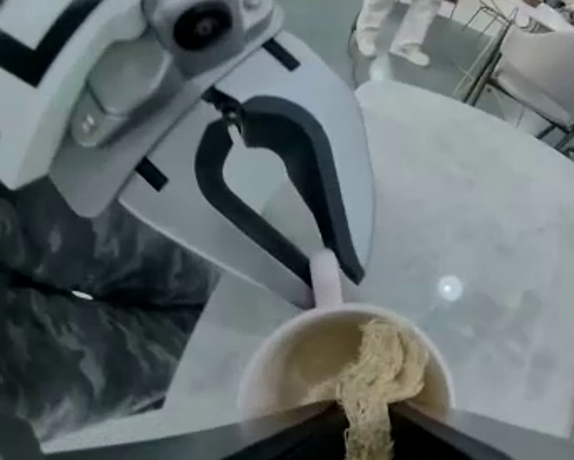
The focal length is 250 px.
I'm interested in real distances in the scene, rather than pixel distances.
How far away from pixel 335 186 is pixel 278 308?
0.110 metres

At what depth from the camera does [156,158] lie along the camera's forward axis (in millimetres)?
97

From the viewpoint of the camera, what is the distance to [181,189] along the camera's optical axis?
10.0 centimetres

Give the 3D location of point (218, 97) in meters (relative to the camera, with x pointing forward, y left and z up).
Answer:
(0.100, 0.029, 0.051)

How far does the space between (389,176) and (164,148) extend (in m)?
0.182

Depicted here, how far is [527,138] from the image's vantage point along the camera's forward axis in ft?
0.734

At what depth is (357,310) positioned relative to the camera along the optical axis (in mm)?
103

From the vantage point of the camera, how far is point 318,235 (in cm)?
20.3

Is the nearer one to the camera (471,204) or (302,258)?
(302,258)

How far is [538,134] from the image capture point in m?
0.980

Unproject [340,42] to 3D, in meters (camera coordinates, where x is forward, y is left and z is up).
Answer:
(1.505, -0.263, 1.239)

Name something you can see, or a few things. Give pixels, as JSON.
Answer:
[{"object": "cup", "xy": [293, 360]}]

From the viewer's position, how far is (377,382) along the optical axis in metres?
0.087

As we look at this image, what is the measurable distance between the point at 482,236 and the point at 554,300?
10.0 centimetres

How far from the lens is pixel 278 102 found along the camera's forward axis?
10.0 centimetres

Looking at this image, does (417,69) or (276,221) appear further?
(417,69)

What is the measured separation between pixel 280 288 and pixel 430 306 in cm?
12.7

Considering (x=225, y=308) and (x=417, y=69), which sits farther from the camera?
(x=417, y=69)
